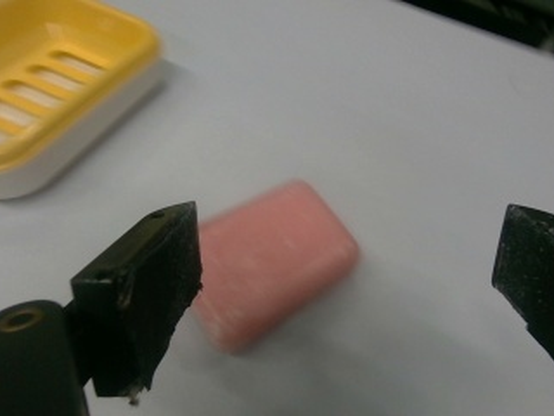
(1) will need to grip the pink soap bar, how wide is it
Solution: 5.2 centimeters
(2) Tell me the distance from the viewpoint to the pink soap bar.
Solution: 16.5 centimeters
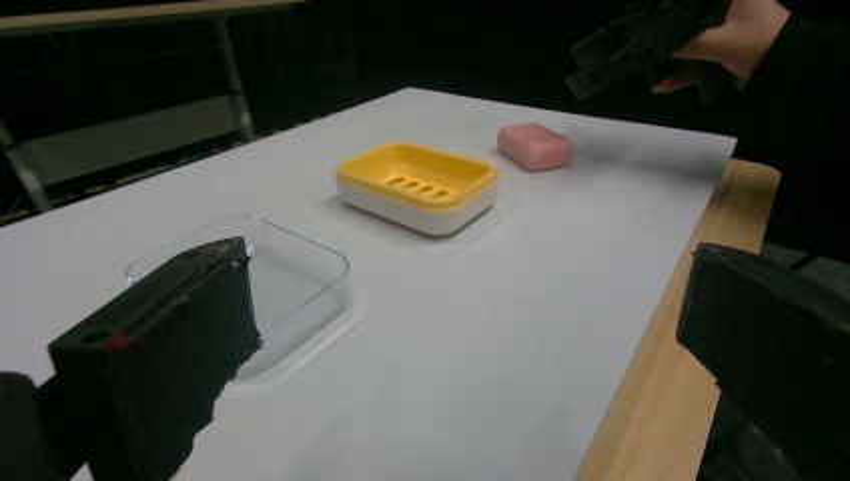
(3) Tell me the distance from the viewpoint to the pink soap bar.
Solution: 44.8 centimeters
